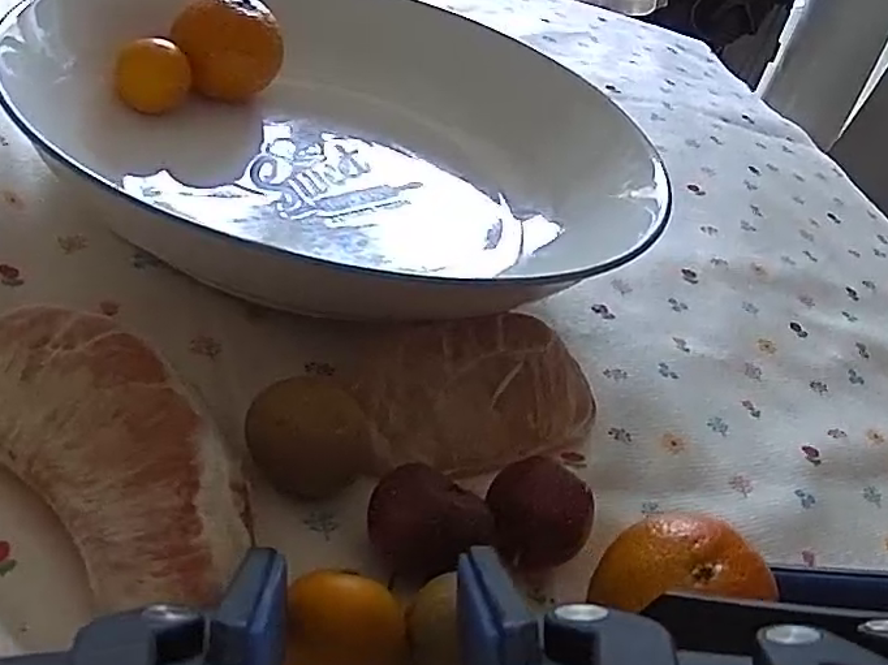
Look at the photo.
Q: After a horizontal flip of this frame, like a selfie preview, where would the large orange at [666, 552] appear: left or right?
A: Left.
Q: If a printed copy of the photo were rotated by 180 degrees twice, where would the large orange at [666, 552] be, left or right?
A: Right.
